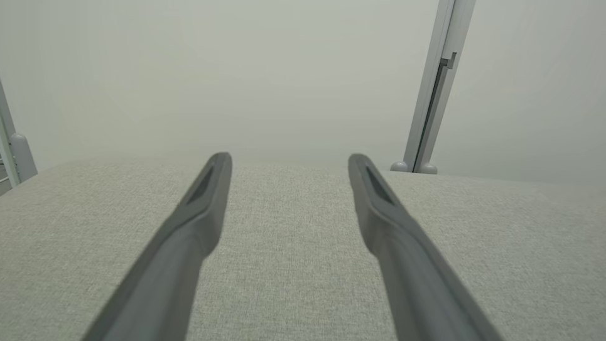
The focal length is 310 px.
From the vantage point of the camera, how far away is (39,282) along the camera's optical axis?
0.244 metres

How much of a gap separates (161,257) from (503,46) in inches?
29.59

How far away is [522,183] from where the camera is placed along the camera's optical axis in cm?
43.8

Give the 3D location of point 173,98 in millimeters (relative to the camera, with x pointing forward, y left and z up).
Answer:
(703, 303, 168)

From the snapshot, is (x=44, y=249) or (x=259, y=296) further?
(x=44, y=249)

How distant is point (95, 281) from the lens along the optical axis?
248mm

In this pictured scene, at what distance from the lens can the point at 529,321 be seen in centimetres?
23.5

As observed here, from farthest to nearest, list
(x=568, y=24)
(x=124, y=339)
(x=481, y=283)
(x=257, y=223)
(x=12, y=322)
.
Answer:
(x=568, y=24) → (x=257, y=223) → (x=481, y=283) → (x=12, y=322) → (x=124, y=339)

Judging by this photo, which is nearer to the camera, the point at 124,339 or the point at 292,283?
the point at 124,339

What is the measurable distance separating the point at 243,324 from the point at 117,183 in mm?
264

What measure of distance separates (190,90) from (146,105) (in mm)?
121

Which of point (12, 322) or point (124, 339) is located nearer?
point (124, 339)

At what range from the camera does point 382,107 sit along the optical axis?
2.257ft

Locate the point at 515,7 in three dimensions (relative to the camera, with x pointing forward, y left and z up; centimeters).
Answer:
(57.1, -41.9, 32.0)

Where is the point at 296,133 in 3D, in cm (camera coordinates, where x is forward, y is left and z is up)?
(73.2, 1.6, 9.0)

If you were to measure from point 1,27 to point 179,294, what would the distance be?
934 millimetres

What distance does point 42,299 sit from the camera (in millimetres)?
231

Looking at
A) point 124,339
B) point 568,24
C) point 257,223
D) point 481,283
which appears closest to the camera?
point 124,339

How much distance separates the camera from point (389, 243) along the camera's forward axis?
75mm

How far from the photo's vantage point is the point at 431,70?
2.115ft

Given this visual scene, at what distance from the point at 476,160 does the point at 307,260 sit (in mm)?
635

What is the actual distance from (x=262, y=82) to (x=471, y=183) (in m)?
0.457

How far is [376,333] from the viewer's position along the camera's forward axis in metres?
0.223
